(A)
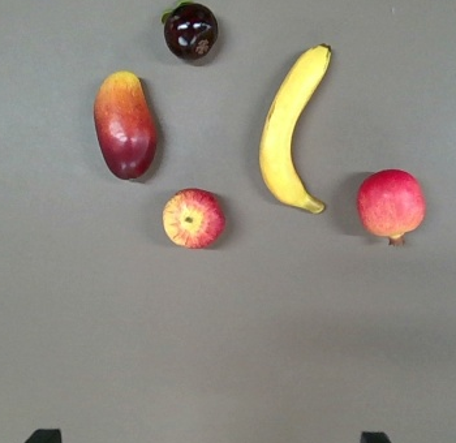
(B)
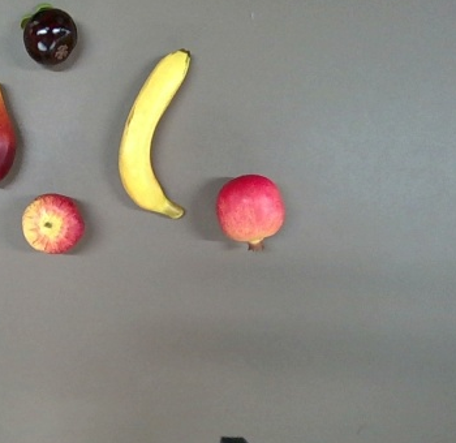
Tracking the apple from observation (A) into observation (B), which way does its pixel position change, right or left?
left
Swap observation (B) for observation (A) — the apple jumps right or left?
right
